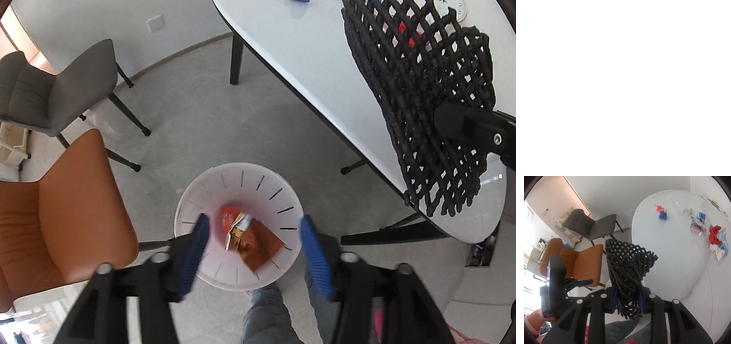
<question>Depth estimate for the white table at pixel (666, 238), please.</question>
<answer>250 millimetres</answer>
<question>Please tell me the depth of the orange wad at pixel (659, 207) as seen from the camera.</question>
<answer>308 millimetres</answer>
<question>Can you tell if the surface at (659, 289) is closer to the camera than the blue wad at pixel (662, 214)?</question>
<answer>yes</answer>
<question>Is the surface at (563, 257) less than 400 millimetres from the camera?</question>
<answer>no</answer>
